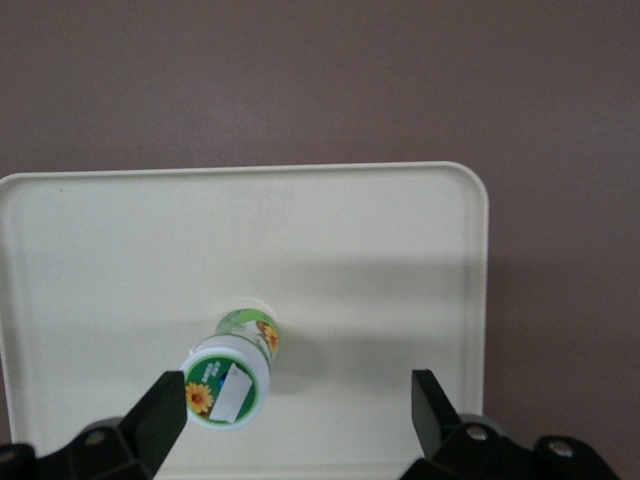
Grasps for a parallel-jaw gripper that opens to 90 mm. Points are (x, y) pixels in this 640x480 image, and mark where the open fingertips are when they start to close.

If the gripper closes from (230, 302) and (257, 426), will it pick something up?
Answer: Yes

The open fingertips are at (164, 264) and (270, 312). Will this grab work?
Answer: No

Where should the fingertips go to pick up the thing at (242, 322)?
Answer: [[182, 339], [285, 388]]

